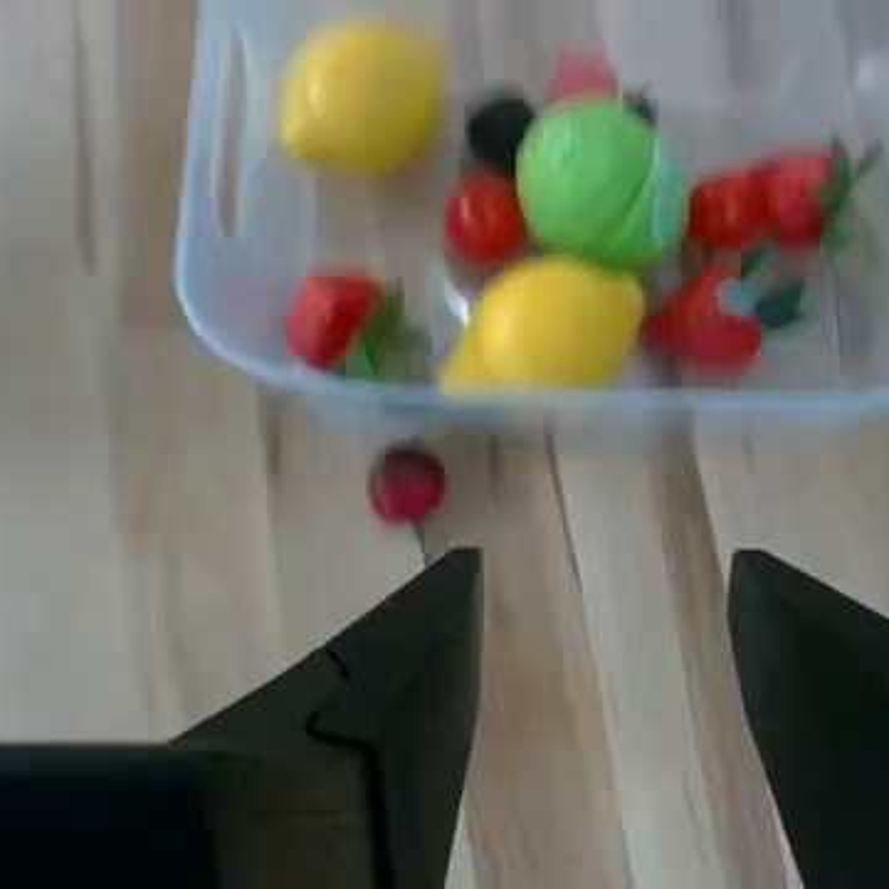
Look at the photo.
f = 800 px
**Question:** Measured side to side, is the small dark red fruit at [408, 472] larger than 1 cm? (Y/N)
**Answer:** Y

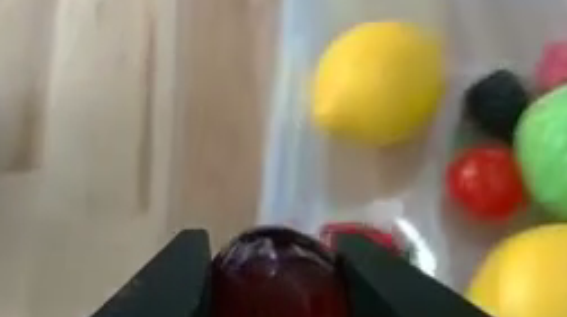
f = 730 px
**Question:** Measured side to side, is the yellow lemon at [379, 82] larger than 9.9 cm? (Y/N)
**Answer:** N

